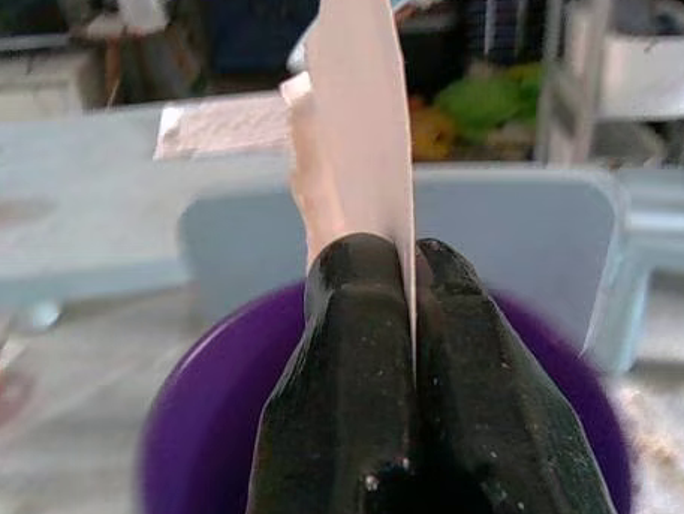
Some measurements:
> Tell me the distance from the viewpoint to the bin @ column 217, row 435.
Its depth is about 45.6 centimetres.
> From where this photo was taken, how far away is the spot at column 15, row 388?
Around 119.5 centimetres.
